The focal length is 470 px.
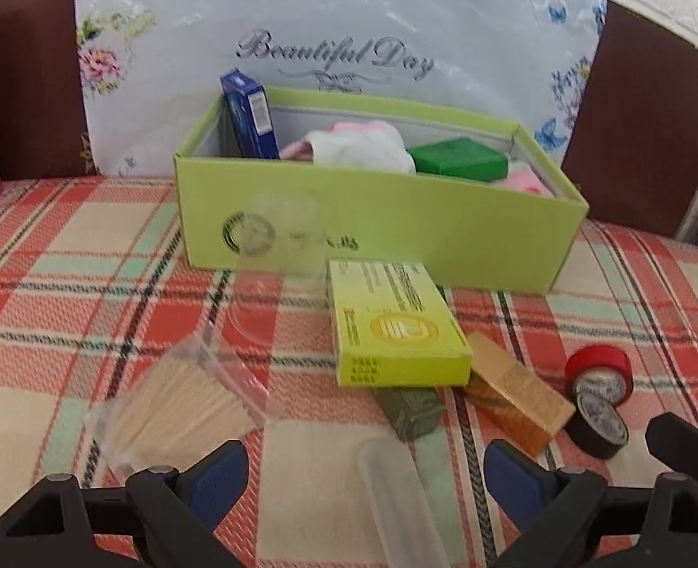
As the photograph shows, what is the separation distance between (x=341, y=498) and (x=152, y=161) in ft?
1.242

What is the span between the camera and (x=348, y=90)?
40.2 cm

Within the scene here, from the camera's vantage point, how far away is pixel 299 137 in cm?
41.9

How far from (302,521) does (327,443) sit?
0.047 meters

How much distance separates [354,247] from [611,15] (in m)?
0.346

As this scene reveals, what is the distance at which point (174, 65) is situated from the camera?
14.72 inches

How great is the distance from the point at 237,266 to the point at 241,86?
144 mm

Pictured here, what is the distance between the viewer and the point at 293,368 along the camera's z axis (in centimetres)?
27.3

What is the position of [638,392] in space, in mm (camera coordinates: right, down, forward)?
(217, 76, 294)

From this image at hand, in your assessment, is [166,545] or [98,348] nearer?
[166,545]

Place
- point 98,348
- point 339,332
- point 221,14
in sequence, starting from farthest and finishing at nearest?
point 221,14
point 98,348
point 339,332

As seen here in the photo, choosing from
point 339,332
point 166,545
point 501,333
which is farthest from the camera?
point 501,333

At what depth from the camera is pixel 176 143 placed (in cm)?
42.6

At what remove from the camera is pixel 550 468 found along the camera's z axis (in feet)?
0.777

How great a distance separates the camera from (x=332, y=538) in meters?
0.197

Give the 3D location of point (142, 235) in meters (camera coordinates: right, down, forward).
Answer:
(-0.167, -0.042, 0.353)

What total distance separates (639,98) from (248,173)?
15.97 inches

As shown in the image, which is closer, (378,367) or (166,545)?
(166,545)

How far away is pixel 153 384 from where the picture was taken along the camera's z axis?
0.242 m

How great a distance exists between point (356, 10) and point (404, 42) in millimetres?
51

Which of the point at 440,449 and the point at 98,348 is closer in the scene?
the point at 440,449

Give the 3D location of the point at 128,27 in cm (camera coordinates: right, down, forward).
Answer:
(-19.9, -23.8, 34.3)

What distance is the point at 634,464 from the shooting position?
24.4 centimetres
